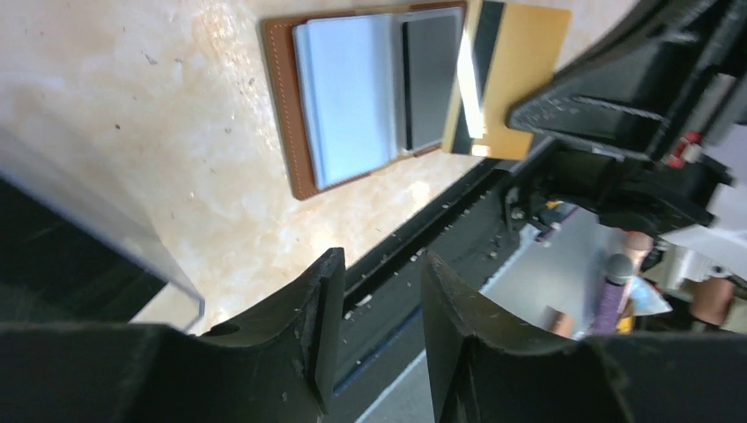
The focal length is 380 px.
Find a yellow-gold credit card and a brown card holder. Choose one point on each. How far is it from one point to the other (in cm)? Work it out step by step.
Yellow-gold credit card: pixel (514, 33), depth ~ 19.9 cm
Brown card holder: pixel (278, 25), depth ~ 19.4 cm
Gap in the image plane ~ 12.3 cm
Depth gap = 19.9 - 19.4 = 0.5 cm
Distance = sqrt(gap in the image plane**2 + depth gap**2) = sqrt(12.3**2 + 0.5**2) = 12.3 cm
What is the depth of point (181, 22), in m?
0.170
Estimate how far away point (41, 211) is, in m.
0.133
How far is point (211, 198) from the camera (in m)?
0.206
